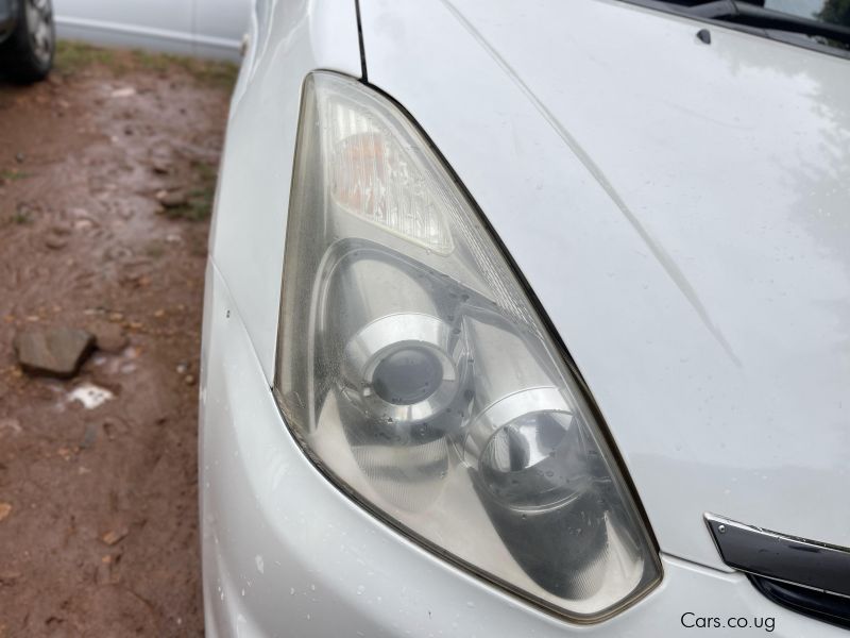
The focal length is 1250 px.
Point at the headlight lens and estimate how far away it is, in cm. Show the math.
Location: (441, 370)
Endpoints: (305, 85), (585, 617)
Span in pixels = √((585 − 305)² + (617 − 85)²) = 601 px
True span ≈ 52.0 cm
Depth = focal length × true span / span in pixels = 1250 × 52.0 / 601 = 108.2 cm
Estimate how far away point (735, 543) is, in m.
1.024
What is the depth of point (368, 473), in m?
1.062
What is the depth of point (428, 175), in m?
1.128
